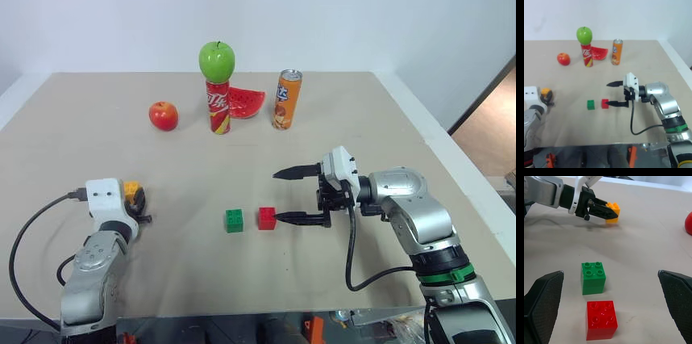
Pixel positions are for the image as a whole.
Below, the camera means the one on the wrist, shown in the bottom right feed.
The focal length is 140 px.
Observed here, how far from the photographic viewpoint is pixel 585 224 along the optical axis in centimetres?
33.7

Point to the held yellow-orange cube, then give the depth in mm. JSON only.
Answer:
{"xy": [616, 210], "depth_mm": 342}

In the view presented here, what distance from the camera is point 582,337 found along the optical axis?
0.163 meters

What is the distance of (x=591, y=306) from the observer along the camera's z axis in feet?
0.512

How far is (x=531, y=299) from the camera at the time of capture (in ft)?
0.201

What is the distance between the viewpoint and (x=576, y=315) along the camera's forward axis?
18.0 centimetres

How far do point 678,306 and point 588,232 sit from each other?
0.863ft

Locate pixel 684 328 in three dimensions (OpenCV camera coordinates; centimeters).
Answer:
(4.1, 3.7, 7.6)

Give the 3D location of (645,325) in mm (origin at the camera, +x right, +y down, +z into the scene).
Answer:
(50, 87, 186)

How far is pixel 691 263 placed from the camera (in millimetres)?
306

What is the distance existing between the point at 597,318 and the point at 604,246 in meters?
0.167

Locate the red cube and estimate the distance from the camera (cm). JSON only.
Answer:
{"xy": [600, 320], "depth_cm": 14.9}

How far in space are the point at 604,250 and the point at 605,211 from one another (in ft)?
0.325

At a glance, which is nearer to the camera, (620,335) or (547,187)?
(620,335)

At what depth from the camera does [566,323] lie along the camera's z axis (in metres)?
0.171

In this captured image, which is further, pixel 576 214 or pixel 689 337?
pixel 576 214

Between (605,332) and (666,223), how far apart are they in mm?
372

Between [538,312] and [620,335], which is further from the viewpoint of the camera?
[620,335]

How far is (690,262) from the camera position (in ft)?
1.006
